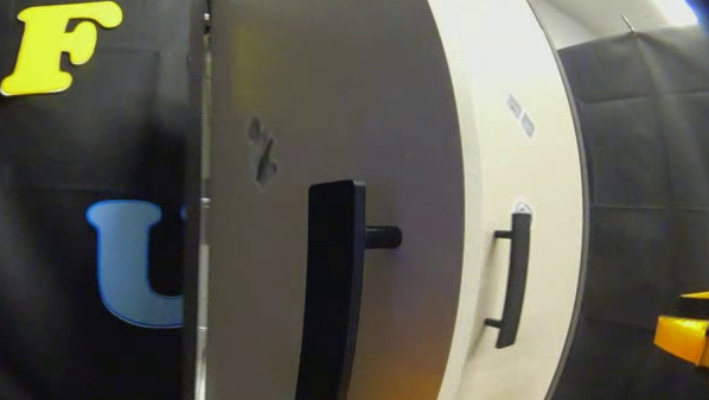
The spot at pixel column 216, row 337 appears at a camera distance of 30.6 centimetres.
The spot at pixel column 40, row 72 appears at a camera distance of 60.6 centimetres.
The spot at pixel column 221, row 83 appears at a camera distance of 33.1 centimetres.
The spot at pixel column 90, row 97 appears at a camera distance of 67.0 centimetres.
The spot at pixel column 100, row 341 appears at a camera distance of 62.6 centimetres.
